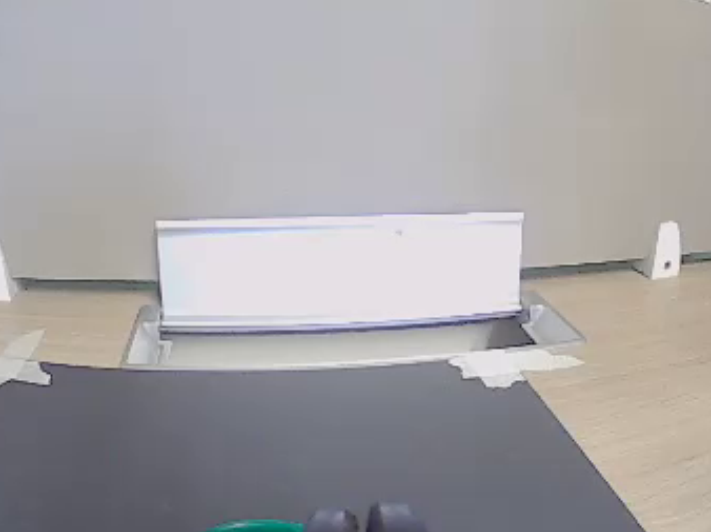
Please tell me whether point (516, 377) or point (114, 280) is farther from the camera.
point (114, 280)
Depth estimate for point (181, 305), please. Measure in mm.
488
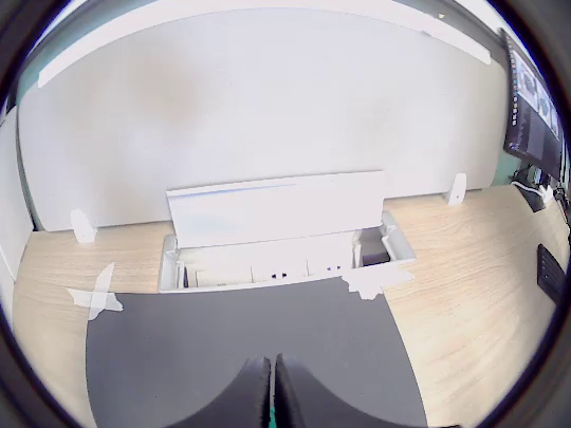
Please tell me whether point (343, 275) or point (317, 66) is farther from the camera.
point (343, 275)
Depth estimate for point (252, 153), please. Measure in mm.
378
